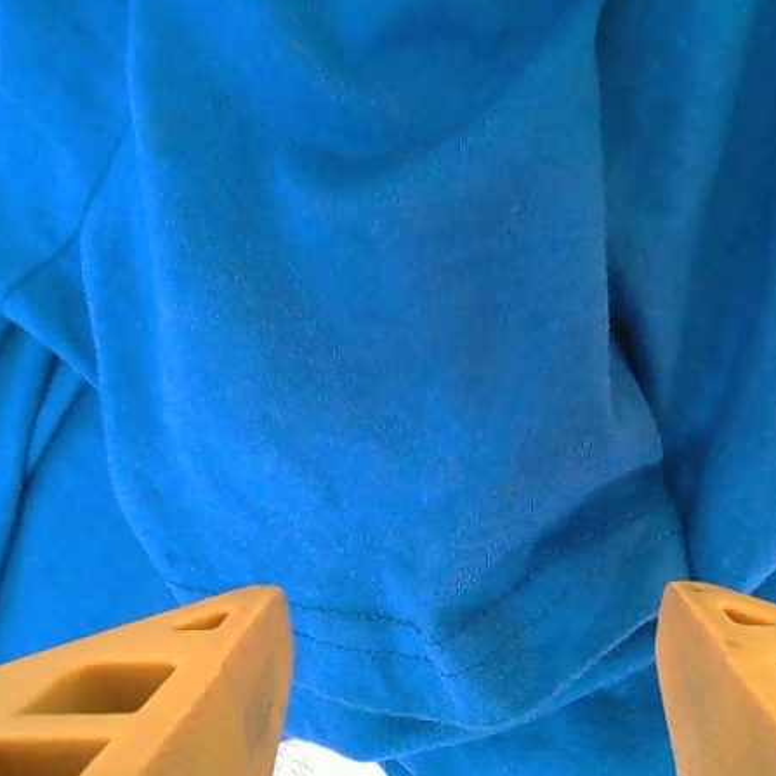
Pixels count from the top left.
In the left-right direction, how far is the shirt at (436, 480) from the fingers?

left by 0.007 meters

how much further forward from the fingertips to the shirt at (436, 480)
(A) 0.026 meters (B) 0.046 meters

B

